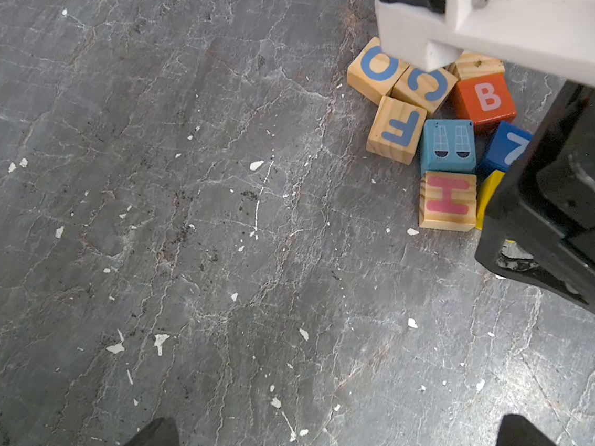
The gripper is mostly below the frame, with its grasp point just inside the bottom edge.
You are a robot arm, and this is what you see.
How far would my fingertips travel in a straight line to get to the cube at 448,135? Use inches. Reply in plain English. approx 6.7 inches
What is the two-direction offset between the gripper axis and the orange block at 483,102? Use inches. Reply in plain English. Roughly 3.5 inches right and 2.4 inches up.
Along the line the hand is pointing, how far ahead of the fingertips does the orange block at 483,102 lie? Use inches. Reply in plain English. Something like 6.6 inches.
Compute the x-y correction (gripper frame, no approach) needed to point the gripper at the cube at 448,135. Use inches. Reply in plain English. You'd move 2.6 inches right and 1.8 inches up.
